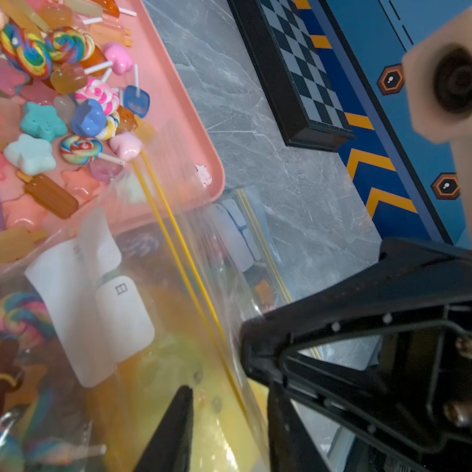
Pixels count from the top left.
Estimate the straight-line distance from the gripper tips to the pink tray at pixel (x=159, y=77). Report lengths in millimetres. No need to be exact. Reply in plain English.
The fingertips are 263 mm from the pink tray at pixel (x=159, y=77).
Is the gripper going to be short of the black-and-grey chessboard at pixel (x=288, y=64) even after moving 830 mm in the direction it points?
No
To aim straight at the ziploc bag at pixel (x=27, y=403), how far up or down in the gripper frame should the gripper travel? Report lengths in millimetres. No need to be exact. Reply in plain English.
Around 14 mm down, I think.
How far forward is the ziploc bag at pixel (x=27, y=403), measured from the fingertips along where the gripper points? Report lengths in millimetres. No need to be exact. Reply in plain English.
About 8 mm, forward only.
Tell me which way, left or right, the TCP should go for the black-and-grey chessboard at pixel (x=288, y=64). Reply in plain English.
My answer: right.
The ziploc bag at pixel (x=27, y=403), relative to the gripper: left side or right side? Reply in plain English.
left
